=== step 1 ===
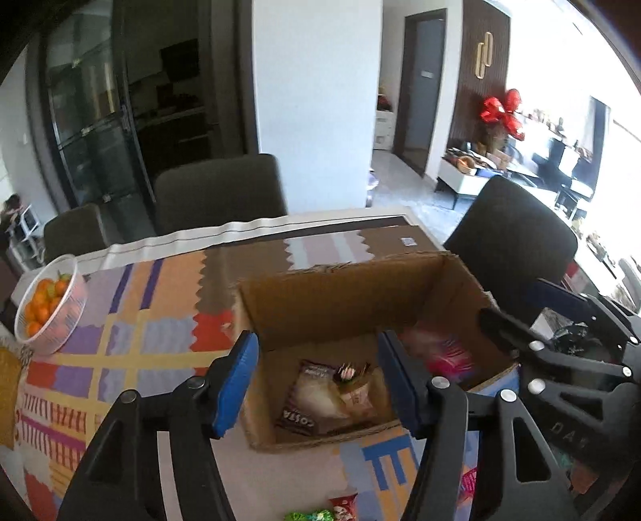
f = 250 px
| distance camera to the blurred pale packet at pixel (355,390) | 25 cm |
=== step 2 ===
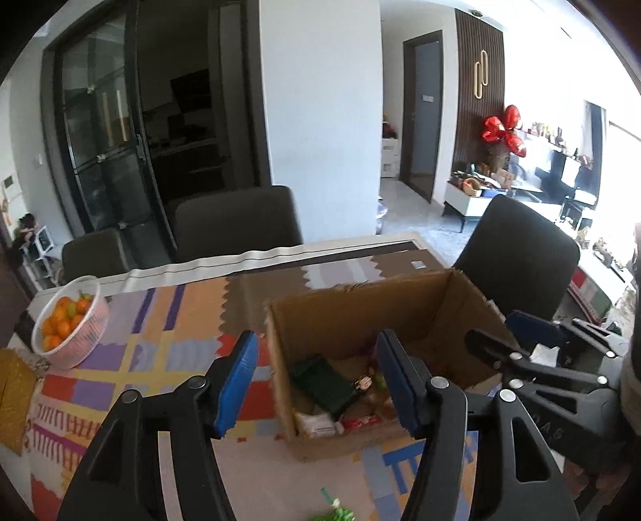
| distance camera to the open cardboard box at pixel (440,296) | 30 cm |
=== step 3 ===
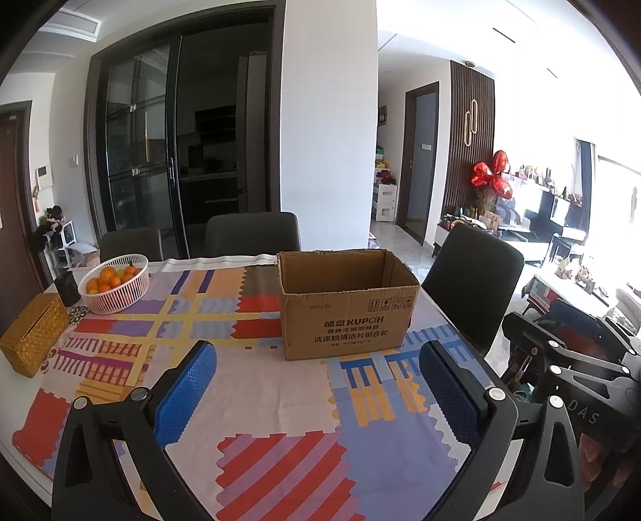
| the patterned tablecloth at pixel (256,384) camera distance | 38 cm |
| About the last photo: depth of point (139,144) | 125 cm |
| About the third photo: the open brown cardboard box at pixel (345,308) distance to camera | 38 cm |
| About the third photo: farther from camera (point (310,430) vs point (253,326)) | point (253,326) |
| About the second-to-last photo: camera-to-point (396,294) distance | 28 cm |
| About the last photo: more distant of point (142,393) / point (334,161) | point (334,161) |
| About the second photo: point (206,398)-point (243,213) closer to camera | point (206,398) |
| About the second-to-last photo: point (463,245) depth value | 194 cm |
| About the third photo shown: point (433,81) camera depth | 202 cm |
